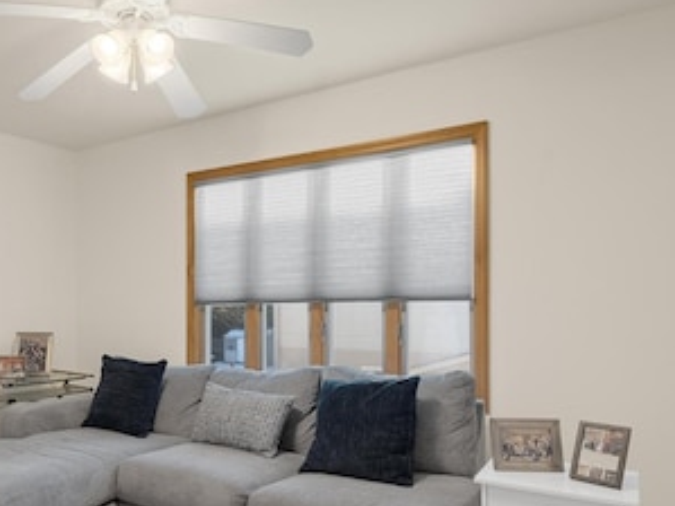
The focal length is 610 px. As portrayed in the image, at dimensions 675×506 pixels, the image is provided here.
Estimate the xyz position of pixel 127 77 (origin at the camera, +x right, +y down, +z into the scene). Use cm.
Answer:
(-82, -68, 234)

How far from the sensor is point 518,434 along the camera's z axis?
2.43 metres

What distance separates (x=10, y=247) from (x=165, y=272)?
1.15 metres

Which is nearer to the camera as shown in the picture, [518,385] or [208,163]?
[518,385]

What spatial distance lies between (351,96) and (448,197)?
83 cm

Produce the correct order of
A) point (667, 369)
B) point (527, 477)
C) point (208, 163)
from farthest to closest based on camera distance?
1. point (208, 163)
2. point (667, 369)
3. point (527, 477)

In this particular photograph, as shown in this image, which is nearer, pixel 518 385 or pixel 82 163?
pixel 518 385

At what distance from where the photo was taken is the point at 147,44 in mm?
2230

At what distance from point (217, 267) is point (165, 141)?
3.37 ft

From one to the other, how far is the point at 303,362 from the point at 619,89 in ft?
6.86

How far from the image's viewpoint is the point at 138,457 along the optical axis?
8.83 ft

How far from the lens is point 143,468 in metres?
2.59

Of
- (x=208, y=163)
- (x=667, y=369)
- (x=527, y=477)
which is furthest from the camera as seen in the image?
(x=208, y=163)

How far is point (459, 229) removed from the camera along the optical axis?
3.48 meters

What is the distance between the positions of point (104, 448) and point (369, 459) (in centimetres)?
132

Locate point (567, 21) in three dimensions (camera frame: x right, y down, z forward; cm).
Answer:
(97, -101, 322)

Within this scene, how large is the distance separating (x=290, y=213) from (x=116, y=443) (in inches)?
69.7

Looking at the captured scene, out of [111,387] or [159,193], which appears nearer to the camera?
[111,387]

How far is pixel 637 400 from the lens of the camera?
3.03m

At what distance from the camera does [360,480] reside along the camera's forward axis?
8.33ft

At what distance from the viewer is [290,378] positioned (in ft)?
10.5

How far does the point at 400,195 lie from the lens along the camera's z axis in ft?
11.9

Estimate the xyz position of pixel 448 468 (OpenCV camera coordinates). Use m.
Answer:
(0.45, 0.94, 2.74)
